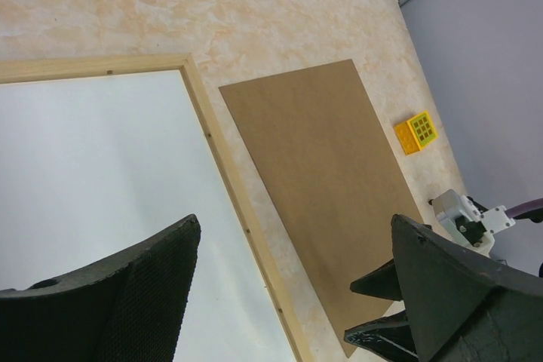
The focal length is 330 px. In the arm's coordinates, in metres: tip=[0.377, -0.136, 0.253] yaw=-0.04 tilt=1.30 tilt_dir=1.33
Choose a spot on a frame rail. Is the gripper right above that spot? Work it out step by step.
Frame rail: at (227, 181)
Going straight down, the gripper lands at: (158, 267)
Offset right in the picture ≈ 0.063 m
Offset up in the picture ≈ 0.105 m
Picture right, in the arm's axes = (cos(yaw), sin(yaw)) = (cos(-0.04), sin(-0.04)) = (0.999, -0.040)
Picture up, in the arm's axes = (-sin(yaw), cos(yaw)) = (0.040, 0.999)
Move = offset right * picture right + offset up * picture up = 0.063 * (0.999, -0.040) + 0.105 * (0.040, 0.999) = (0.067, 0.102) m
New position = tip + move = (0.377, -0.136) + (0.067, 0.102) = (0.444, -0.034) m
Distance to move = sqrt(0.067^2 + 0.102^2) = 0.122 m
Lined up (within 0.02 m)? 0.122 >= 0.02, so no
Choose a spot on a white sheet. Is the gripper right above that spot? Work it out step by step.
White sheet: at (84, 166)
Going straight down, the gripper lands at: (158, 267)
Offset right in the picture ≈ -0.084 m
Offset up in the picture ≈ 0.087 m
Picture right, in the arm's axes = (cos(yaw), sin(yaw)) = (cos(-0.04), sin(-0.04)) = (0.999, -0.040)
Picture up, in the arm's axes = (-sin(yaw), cos(yaw)) = (0.040, 0.999)
Move = offset right * picture right + offset up * picture up = -0.084 * (0.999, -0.040) + 0.087 * (0.040, 0.999) = (-0.080, 0.090) m
New position = tip + move = (0.377, -0.136) + (-0.080, 0.090) = (0.297, -0.046) m
Distance to move = sqrt((-0.080)^2 + 0.090^2) = 0.120 m
Lined up (within 0.02 m)? 0.120 >= 0.02, so no
